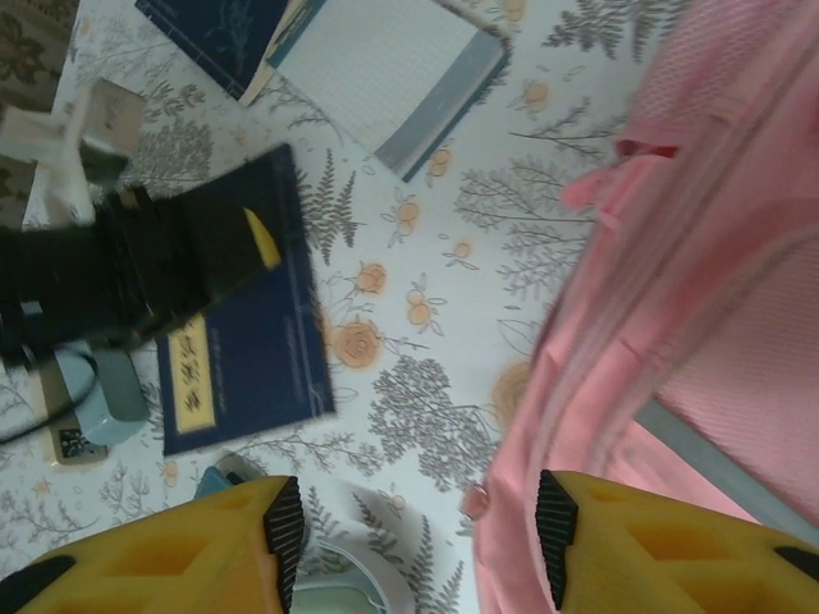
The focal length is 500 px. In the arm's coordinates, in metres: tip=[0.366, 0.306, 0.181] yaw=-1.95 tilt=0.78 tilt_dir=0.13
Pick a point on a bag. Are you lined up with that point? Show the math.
Bag: at (675, 383)
Where the gripper would land if lowered vertically: (542, 457)
Error right in the picture ≈ 0.048 m
Error up in the picture ≈ 0.023 m
Picture right, in the arm's axes = (cos(yaw), sin(yaw)) = (cos(-1.95), sin(-1.95)) = (-0.370, -0.929)
Picture up, in the arm's axes = (-sin(yaw), cos(yaw)) = (0.929, -0.370)
Move = error right * picture right + error up * picture up = 0.048 * (-0.370, -0.929) + 0.023 * (0.929, -0.370) = (0.004, -0.053) m
Goal = tip + move = (0.366, 0.306) + (0.004, -0.053) = (0.370, 0.253) m
Length of the move = sqrt(0.004^2 + (-0.053)^2) = 0.053 m
Lined up (within 0.02 m)? 0.053 >= 0.02, so no
